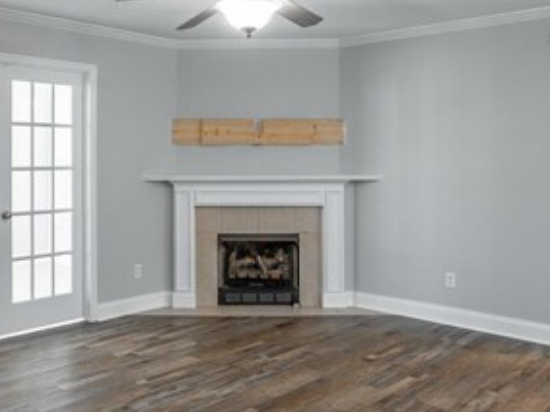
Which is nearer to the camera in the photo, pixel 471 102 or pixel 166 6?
pixel 166 6

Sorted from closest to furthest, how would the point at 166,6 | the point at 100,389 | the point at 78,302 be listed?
the point at 100,389 → the point at 166,6 → the point at 78,302

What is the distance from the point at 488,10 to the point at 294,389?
302 cm

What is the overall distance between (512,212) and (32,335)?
12.2 feet

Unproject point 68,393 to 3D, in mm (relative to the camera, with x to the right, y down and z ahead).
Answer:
(-1171, 1060, 3576)

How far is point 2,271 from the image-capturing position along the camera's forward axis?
447 centimetres

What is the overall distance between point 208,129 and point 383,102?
5.01ft

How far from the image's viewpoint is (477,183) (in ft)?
17.4

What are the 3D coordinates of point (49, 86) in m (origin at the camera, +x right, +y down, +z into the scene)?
(-1.75, -0.93, 4.71)

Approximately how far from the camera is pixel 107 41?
5.05 meters

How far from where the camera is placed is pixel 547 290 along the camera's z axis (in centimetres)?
506

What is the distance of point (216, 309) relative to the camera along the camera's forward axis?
5.63 metres

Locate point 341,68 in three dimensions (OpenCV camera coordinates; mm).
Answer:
(575, -1246, 5860)

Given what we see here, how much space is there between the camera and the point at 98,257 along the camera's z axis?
5114mm

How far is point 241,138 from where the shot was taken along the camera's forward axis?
5.71 m

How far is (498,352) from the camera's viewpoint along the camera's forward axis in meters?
4.80

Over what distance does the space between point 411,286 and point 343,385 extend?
1902mm

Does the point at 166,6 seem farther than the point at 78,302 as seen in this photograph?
No

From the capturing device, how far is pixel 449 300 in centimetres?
550

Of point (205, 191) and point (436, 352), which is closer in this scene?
point (436, 352)

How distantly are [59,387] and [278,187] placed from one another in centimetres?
270

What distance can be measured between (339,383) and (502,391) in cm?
91

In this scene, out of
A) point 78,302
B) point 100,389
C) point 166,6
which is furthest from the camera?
point 78,302
